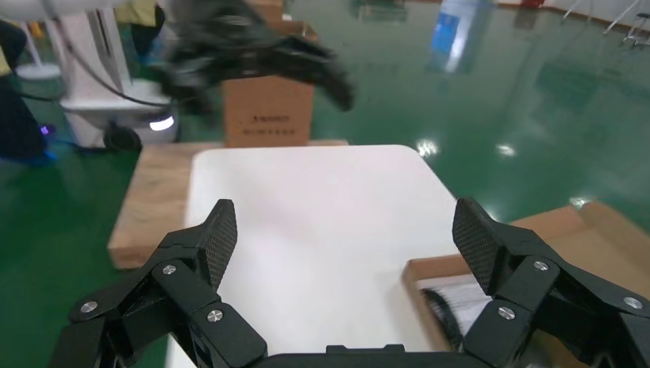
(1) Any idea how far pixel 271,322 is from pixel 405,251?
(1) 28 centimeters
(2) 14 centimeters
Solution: (1)
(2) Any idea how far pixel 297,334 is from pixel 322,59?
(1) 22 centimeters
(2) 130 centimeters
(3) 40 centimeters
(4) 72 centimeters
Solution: (3)
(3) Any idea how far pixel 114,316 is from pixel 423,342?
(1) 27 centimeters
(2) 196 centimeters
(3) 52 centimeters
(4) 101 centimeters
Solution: (3)
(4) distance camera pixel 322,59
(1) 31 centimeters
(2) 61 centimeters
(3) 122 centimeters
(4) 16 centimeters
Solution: (1)
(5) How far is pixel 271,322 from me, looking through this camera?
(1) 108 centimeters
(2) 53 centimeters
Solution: (2)
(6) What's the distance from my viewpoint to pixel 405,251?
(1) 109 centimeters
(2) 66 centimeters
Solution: (2)
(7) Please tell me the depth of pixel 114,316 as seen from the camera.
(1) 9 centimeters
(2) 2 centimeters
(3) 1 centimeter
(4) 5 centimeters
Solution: (1)
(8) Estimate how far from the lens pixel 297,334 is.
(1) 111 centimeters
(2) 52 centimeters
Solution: (2)
